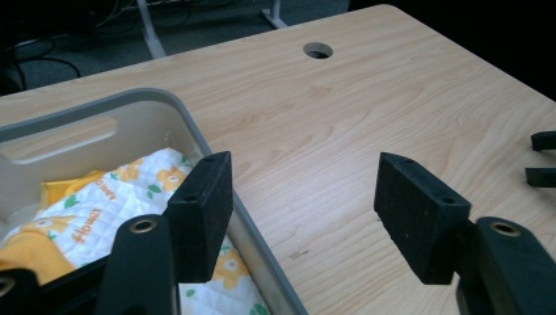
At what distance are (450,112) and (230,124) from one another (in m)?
0.30

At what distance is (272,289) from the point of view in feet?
0.59

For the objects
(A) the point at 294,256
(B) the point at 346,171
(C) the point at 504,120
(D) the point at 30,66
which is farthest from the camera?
(D) the point at 30,66

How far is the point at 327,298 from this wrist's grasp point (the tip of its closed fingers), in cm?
17.0

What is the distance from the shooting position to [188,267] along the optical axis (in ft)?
0.24

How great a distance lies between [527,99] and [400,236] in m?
0.50

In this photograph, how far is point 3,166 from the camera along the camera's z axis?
0.23 metres

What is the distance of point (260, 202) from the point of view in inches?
11.35

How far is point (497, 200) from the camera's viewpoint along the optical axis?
31.1 centimetres

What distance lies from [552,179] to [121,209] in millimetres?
430

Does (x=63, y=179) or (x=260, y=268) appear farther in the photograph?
(x=63, y=179)

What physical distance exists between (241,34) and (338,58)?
1.43 metres

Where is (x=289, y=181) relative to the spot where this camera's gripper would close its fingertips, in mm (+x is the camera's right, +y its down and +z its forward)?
(2, 18, 193)

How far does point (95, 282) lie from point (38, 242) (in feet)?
0.57

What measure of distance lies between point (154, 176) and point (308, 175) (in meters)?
0.16

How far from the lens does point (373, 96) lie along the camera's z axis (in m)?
0.40

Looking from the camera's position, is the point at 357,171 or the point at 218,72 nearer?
the point at 357,171

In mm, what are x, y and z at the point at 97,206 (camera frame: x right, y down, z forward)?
(-140, 38, 220)

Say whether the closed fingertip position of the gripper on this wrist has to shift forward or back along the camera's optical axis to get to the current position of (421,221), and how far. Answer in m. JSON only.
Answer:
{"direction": "back", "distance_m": 0.037}

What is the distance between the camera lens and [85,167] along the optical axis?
0.26 metres

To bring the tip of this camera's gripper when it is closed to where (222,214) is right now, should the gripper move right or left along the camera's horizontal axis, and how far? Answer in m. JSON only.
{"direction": "left", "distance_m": 0.027}

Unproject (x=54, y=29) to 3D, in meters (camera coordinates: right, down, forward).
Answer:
(-1.159, -0.665, 1.463)

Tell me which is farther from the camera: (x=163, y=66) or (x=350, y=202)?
(x=163, y=66)

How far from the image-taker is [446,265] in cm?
7.3

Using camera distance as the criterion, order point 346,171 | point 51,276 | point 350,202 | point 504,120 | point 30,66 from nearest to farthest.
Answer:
point 51,276 < point 350,202 < point 346,171 < point 504,120 < point 30,66

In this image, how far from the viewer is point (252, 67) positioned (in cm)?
42.5

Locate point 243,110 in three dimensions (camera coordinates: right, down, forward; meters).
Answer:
(-0.045, -0.060, 0.367)
